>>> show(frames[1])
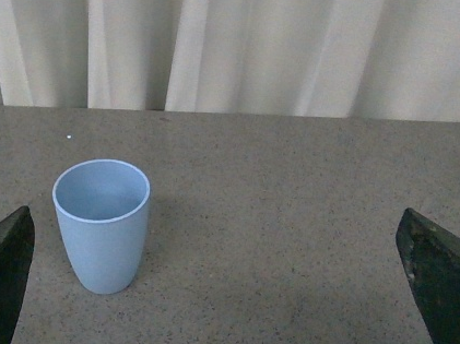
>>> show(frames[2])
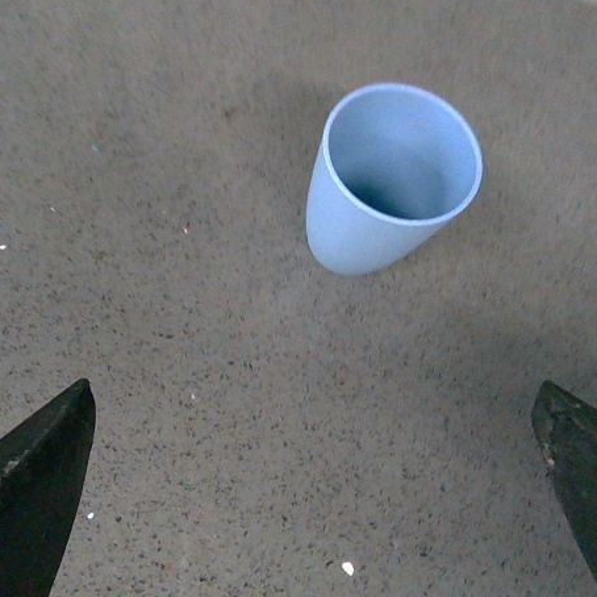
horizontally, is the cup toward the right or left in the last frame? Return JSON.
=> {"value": "right"}
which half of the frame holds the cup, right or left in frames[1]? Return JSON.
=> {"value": "left"}
